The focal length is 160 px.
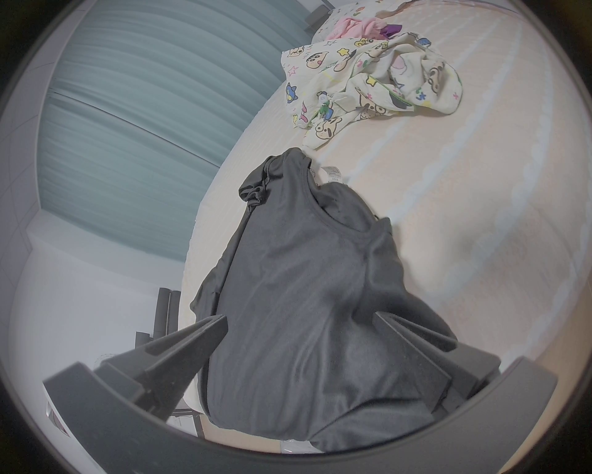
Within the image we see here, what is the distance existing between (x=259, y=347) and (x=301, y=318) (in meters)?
0.090

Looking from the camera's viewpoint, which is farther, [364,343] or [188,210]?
[188,210]

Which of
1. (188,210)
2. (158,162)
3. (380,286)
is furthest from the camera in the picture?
(188,210)

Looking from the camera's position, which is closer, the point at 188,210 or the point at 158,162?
the point at 158,162

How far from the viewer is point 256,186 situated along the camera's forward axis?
0.328 metres

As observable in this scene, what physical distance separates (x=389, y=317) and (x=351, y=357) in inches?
2.41

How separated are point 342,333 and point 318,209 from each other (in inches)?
5.36

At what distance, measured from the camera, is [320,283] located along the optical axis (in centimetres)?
16.0

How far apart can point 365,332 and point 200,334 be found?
0.116 m

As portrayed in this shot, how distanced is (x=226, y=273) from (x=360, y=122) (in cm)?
38.9

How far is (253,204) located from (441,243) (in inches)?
12.51

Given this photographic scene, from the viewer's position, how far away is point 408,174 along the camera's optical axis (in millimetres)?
131

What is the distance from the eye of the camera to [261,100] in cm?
112.2

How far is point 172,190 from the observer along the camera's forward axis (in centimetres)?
141.9

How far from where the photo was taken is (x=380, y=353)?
95 millimetres

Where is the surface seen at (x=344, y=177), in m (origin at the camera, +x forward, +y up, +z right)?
(0.191, 0.077, 0.062)

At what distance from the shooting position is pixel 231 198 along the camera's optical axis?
52.7 cm

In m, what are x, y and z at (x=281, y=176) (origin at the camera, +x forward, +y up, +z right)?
(0.294, 0.117, -0.026)

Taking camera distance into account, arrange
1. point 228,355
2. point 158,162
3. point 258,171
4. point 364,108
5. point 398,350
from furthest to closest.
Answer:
point 158,162 > point 258,171 > point 228,355 > point 364,108 > point 398,350

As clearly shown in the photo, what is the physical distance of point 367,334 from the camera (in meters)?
0.108

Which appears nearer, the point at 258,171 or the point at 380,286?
the point at 380,286

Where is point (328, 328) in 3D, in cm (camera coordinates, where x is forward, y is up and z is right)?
(13.0, -8.1, 3.0)

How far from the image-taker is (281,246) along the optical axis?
0.732ft
